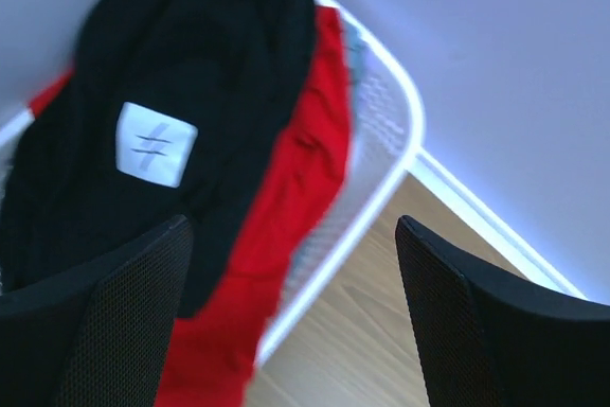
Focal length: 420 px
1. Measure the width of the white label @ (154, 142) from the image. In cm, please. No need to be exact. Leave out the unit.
5
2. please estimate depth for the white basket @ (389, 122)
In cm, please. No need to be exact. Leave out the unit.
39
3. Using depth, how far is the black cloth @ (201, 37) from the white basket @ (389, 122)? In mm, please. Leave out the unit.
190
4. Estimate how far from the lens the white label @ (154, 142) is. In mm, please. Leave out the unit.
280
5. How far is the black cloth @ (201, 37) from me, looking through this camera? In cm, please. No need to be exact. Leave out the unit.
27
